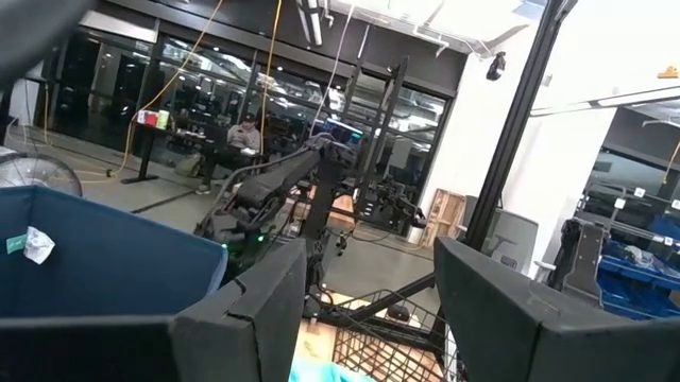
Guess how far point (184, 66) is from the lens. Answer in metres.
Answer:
about 4.489 metres
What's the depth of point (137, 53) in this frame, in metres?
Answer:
about 4.455 metres
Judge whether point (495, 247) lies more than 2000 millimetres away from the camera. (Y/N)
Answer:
Y
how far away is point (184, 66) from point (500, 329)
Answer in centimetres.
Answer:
about 518.7 centimetres
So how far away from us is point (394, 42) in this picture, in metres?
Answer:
about 4.667 metres
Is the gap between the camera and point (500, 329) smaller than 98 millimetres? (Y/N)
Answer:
Y
